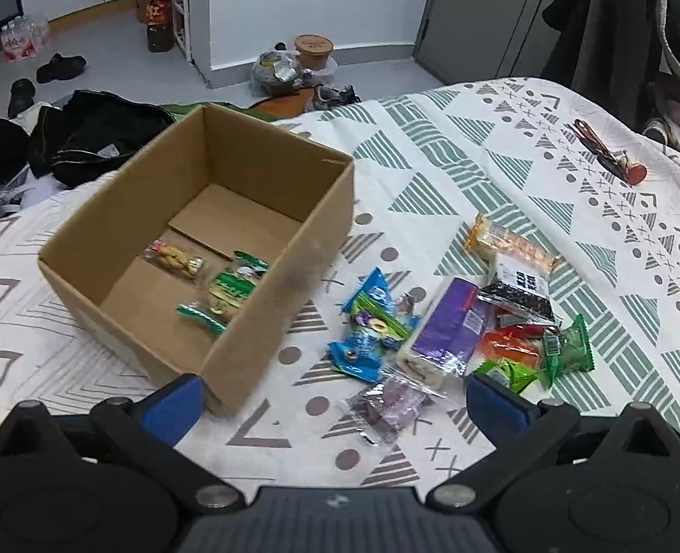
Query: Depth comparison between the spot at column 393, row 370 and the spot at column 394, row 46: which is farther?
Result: the spot at column 394, row 46
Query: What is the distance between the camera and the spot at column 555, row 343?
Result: 29.5 cm
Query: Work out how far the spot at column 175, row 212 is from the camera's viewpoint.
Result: 34.8 cm
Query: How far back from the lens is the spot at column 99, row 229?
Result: 26.3 cm
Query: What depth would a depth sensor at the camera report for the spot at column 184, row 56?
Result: 135.5 cm
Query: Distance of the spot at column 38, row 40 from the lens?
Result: 131.2 cm
